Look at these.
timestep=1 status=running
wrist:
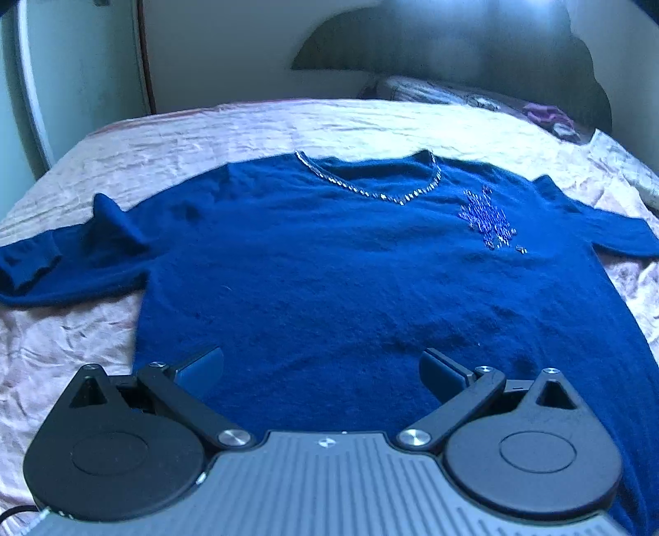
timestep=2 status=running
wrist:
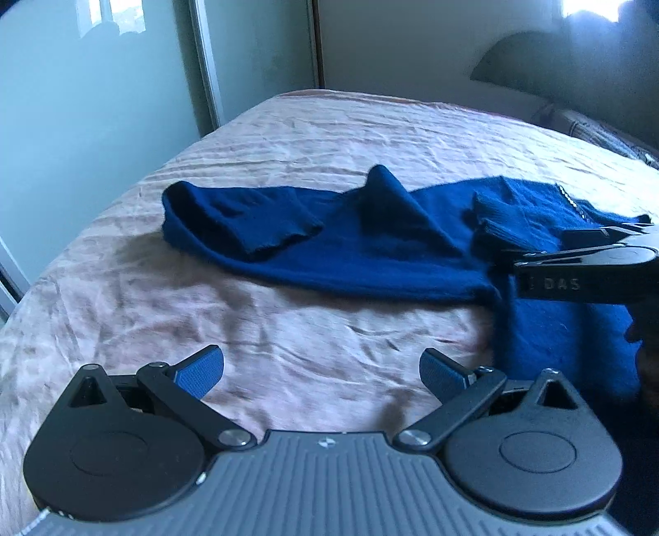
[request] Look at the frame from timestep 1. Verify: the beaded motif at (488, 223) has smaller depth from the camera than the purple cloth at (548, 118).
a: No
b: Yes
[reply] b
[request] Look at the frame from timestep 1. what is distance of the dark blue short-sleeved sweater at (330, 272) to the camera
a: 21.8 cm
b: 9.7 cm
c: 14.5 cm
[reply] a
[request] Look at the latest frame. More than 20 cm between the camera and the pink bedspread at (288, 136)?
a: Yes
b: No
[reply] a
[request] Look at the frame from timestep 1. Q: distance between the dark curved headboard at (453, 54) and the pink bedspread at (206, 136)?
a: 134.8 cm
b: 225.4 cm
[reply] a
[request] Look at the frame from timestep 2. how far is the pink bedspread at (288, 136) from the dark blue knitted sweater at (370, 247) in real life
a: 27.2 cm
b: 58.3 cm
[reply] a
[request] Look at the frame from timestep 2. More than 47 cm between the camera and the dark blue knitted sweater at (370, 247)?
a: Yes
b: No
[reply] b
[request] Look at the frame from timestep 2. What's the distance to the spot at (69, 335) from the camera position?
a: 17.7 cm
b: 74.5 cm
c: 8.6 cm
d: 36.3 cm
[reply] a
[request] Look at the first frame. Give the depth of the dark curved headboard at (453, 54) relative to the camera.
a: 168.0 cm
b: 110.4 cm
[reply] b
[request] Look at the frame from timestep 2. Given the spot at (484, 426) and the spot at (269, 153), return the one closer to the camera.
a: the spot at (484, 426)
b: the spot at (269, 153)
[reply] a
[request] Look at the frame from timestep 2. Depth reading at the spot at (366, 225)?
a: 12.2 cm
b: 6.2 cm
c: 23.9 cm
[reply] c
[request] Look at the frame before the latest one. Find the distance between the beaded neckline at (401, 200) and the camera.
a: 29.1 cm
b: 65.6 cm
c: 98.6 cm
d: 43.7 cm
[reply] a
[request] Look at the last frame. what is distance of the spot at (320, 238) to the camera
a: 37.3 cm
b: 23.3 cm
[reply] b
